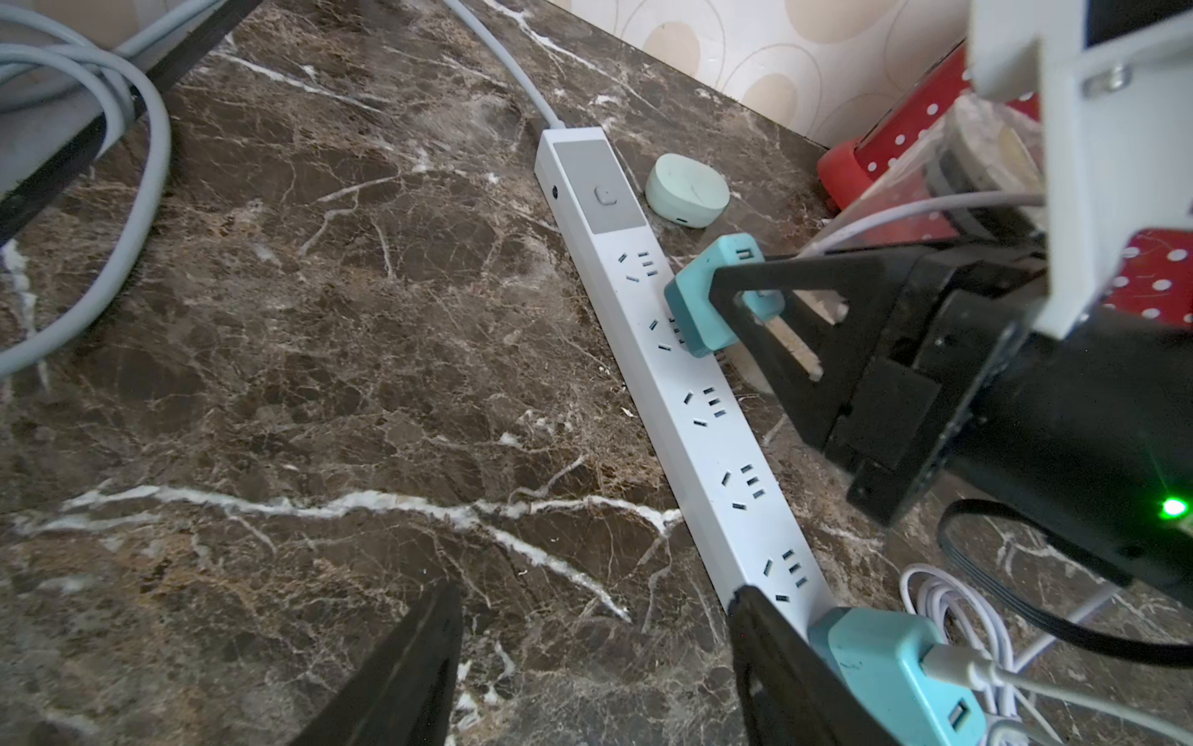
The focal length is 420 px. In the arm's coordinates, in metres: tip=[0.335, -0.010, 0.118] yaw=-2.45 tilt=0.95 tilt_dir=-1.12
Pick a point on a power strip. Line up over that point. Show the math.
Power strip: at (743, 526)
Going straight down, the gripper lands at: (517, 596)
Gap right in the image: about 0.102 m
Gap up in the image: about 0.028 m
Image right, in the arm's axes = (cos(yaw), sin(yaw)) = (cos(-2.45), sin(-2.45)) = (-0.770, -0.638)
Image up, in the arm's axes = (-sin(yaw), cos(yaw)) = (0.638, -0.770)
Move = gap right * image right + gap up * image up = 0.102 * (-0.770, -0.638) + 0.028 * (0.638, -0.770) = (-0.061, -0.087) m
New position = tip + move = (0.335, -0.010) + (-0.061, -0.087) = (0.274, -0.097) m
Distance to move = sqrt((-0.061)^2 + (-0.087)^2) = 0.106 m
Already lined up (within 0.02 m)? 0.106 >= 0.02, so no
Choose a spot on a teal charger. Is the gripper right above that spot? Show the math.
Teal charger: at (702, 324)
Going straight down, the gripper lands at: (517, 596)
Gap right in the image: about 0.070 m
Gap up in the image: about 0.110 m
Image right, in the arm's axes = (cos(yaw), sin(yaw)) = (cos(-2.45), sin(-2.45)) = (-0.770, -0.638)
Image up, in the arm's axes = (-sin(yaw), cos(yaw)) = (0.638, -0.770)
Move = gap right * image right + gap up * image up = 0.070 * (-0.770, -0.638) + 0.110 * (0.638, -0.770) = (0.016, -0.129) m
New position = tip + move = (0.335, -0.010) + (0.016, -0.129) = (0.351, -0.139) m
Distance to move = sqrt(0.016^2 + (-0.129)^2) = 0.130 m
Lined up (within 0.02 m)? 0.130 >= 0.02, so no
